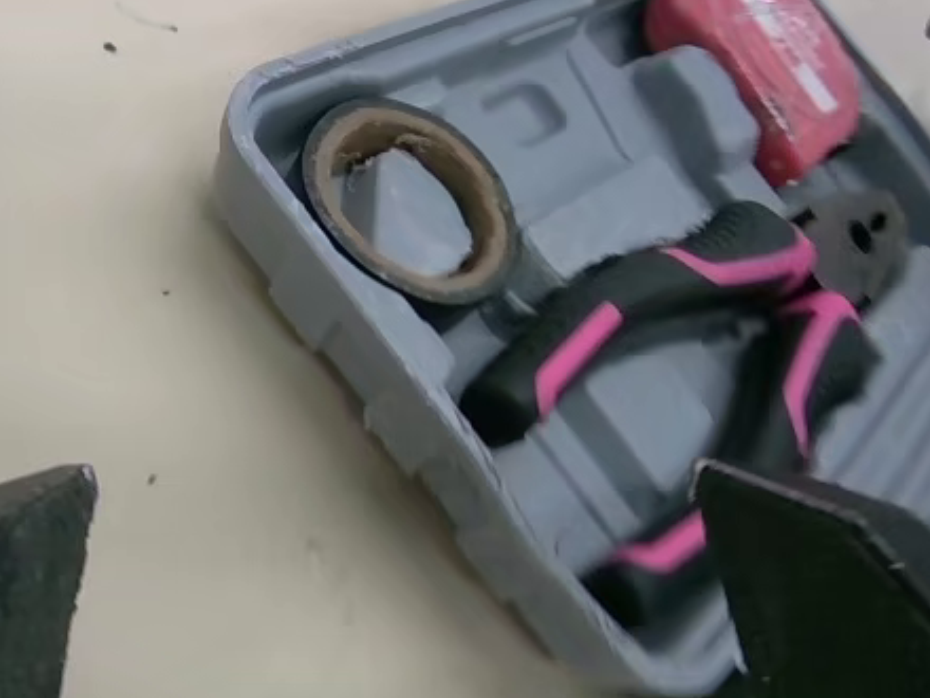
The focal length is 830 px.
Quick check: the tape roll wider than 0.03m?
Yes
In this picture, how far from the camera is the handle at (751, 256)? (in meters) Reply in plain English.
Roughly 0.175m from the viewpoint.
